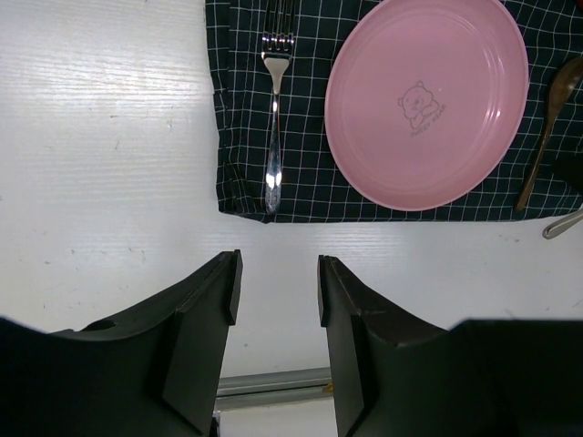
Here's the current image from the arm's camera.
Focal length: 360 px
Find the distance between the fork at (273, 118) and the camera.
12.6 in
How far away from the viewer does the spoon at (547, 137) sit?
14.7 in
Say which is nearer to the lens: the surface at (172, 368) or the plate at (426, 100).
The surface at (172, 368)
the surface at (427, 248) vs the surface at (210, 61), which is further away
The surface at (427, 248)
